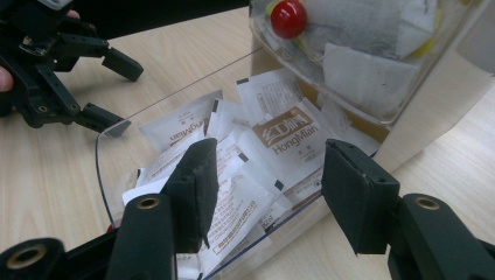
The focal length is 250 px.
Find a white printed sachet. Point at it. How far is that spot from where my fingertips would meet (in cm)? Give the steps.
Where the fingertips would meet: at (267, 154), depth ≈ 11.2 cm
White printed sachet: at (166, 131), depth ≈ 19.6 cm
Forward = object depth - fingertip depth = 19.6 - 11.2 = 8.4 cm
Right of the fingertips ≈ -7.1 cm
Down from the fingertips ≈ -1.3 cm
Distance = √(forward² + right² + down²) = √(8.4² + (-7.1)² + (-1.3)²) = 11.1 cm
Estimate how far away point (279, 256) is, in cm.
18.2
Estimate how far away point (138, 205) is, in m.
0.065
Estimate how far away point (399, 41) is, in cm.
9.9
